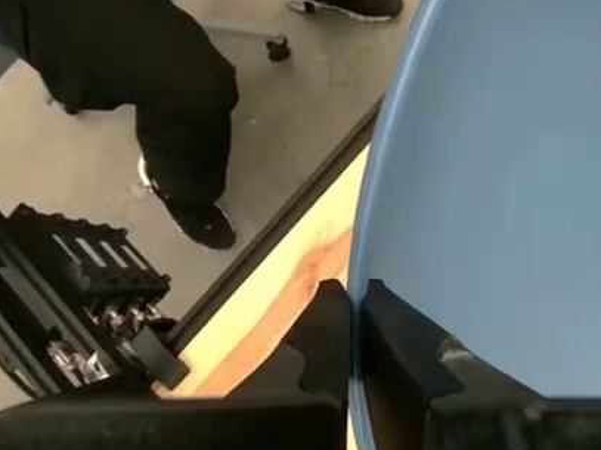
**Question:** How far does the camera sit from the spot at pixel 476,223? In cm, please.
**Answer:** Around 12.1 centimeters.

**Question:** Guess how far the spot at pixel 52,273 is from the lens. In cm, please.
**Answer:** Around 44.3 centimeters.

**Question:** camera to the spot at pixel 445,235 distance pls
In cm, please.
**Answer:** Around 11.6 centimeters.

